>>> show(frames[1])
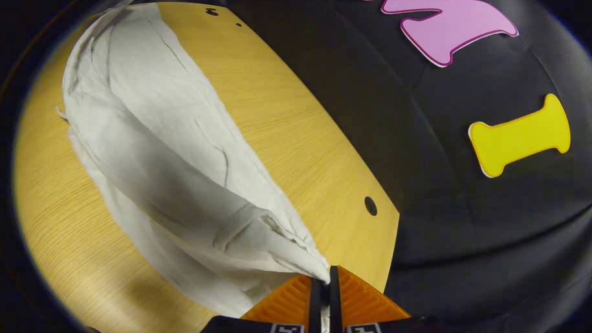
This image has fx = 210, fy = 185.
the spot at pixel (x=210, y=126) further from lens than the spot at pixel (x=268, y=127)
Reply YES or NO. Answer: NO
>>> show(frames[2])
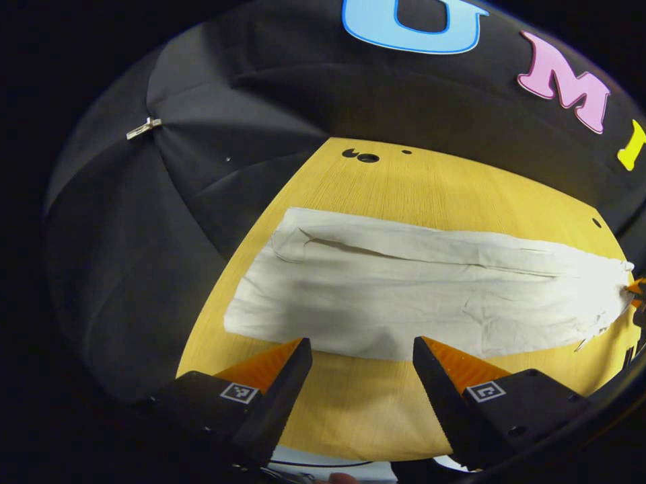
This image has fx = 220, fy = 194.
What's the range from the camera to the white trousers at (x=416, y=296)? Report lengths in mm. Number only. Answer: 210
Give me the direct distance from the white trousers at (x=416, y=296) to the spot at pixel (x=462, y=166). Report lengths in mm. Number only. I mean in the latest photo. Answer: 501
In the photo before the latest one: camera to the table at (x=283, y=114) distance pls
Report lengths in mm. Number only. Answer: 456
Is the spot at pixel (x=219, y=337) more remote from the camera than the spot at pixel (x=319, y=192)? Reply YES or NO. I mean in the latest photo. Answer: NO
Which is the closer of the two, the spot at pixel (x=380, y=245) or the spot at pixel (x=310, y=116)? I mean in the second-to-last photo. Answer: spot at pixel (x=380, y=245)
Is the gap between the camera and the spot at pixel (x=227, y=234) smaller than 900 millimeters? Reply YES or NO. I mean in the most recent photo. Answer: YES
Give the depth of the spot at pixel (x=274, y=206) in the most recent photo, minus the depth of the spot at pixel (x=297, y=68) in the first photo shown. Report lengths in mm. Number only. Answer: -223
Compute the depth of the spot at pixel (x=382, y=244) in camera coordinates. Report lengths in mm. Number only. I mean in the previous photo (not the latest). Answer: 454
